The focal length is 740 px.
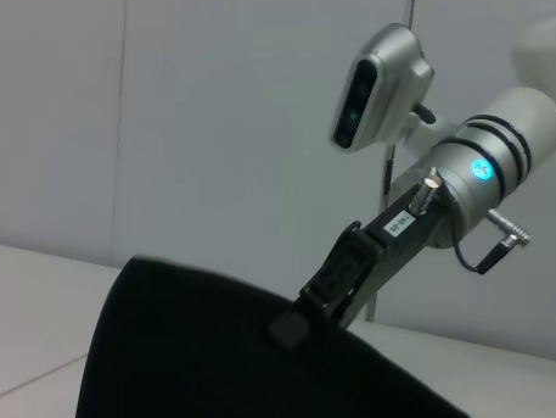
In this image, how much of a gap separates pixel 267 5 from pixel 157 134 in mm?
221

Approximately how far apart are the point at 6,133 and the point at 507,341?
2.396ft

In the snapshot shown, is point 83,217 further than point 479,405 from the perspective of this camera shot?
Yes

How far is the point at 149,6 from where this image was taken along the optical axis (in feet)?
3.153

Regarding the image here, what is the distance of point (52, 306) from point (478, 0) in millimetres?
578

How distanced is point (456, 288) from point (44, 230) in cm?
58.0

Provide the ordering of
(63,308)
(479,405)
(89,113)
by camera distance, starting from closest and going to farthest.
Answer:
1. (479,405)
2. (63,308)
3. (89,113)

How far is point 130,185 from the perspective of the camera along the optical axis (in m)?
1.004

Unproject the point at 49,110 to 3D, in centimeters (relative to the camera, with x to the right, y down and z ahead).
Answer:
(-32.0, -13.8, 103.2)

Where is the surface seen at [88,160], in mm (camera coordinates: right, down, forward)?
(-264, -68, 1021)

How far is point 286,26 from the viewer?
901 millimetres

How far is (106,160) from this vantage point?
3.318 ft

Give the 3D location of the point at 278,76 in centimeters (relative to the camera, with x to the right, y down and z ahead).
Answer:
(0.0, -16.3, 91.2)

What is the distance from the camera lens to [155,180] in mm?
990

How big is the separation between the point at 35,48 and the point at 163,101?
0.694 feet

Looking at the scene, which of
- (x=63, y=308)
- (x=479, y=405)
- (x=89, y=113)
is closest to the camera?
(x=479, y=405)

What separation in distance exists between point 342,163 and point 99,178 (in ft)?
1.140

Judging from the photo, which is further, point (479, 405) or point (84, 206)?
point (84, 206)

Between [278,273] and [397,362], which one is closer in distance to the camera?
[397,362]

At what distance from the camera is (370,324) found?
0.892m

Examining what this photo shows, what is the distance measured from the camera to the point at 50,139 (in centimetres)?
103.8

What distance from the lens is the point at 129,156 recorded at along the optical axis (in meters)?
0.999

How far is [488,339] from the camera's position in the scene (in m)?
0.865
